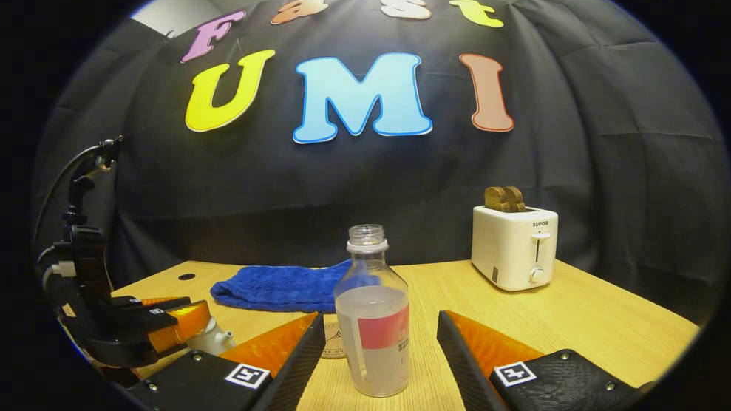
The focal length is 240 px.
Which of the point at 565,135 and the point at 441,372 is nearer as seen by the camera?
the point at 441,372

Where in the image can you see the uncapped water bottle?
[372, 313]

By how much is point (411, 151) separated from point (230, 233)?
54.7cm

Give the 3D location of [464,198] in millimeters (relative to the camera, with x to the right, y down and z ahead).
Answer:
(243, -21, 550)

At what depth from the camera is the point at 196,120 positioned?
0.57 meters

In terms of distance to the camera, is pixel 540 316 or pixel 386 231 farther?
pixel 386 231

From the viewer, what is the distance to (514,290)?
1.059 ft

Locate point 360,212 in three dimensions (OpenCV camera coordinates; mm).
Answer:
(-12, 19, 563)

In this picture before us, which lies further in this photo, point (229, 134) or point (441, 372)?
point (229, 134)

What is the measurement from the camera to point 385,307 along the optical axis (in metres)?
0.14

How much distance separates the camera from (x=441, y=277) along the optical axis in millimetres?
461

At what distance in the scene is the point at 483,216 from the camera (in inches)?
16.79

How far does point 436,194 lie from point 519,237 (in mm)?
265

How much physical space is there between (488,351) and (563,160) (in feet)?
2.40

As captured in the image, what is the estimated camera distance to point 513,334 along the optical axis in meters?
0.22

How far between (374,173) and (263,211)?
303 millimetres

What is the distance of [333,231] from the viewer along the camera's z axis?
0.57 meters

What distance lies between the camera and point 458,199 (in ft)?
1.81
